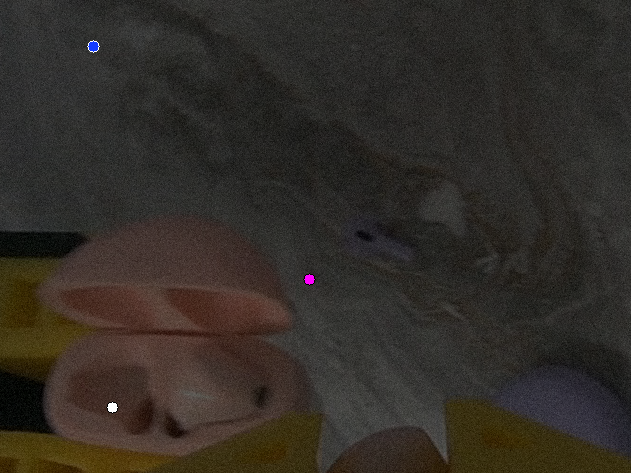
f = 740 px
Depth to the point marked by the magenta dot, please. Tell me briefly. Around 0.314 m.
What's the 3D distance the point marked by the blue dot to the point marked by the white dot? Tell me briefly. 0.342 m
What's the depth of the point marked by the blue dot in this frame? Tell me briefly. About 0.440 m.
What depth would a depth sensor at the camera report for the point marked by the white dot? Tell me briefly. The point marked by the white dot sits about 0.146 m away.
